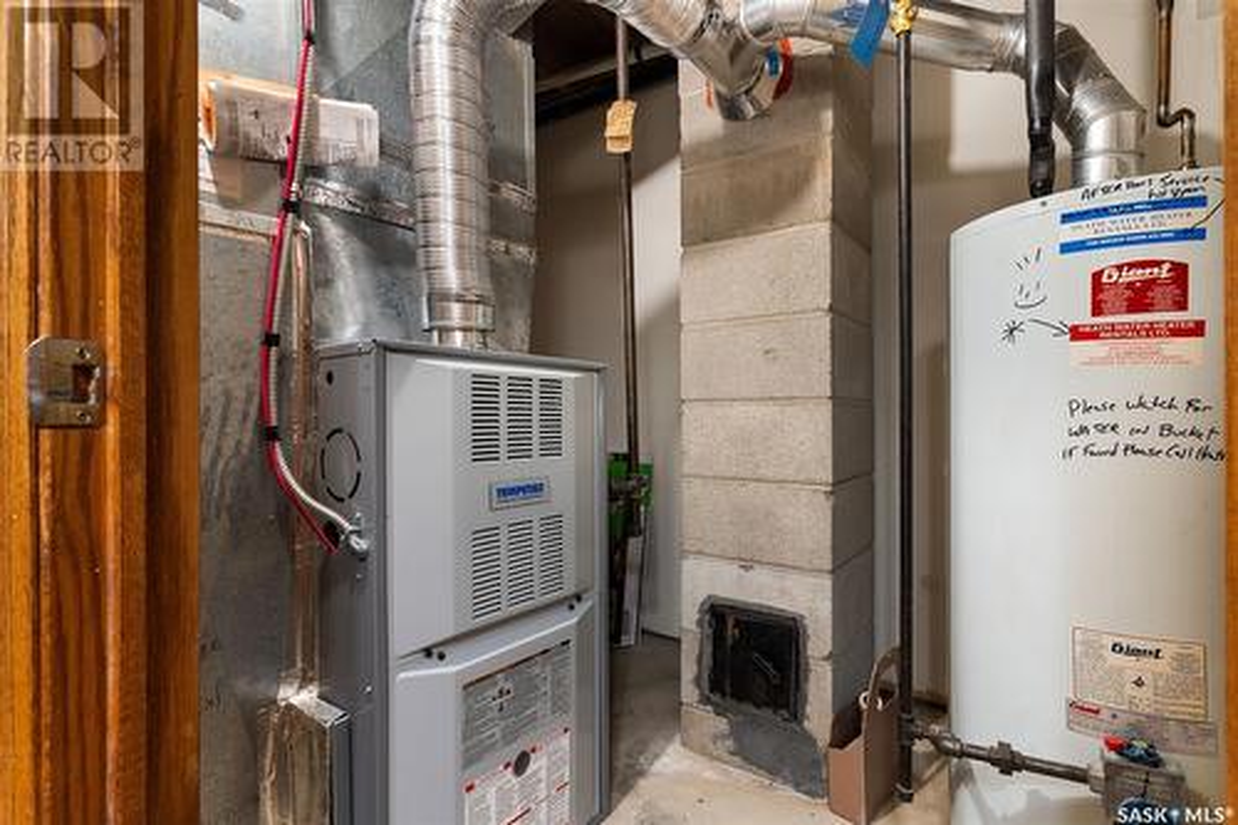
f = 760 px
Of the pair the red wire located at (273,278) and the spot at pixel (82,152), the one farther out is the red wire located at (273,278).
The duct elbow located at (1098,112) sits 1.35 metres from the camera.
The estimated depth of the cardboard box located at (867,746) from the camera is 1.54 metres.
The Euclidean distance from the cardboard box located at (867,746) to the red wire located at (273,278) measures 1.45 metres.
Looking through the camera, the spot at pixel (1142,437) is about 1.08 metres away.
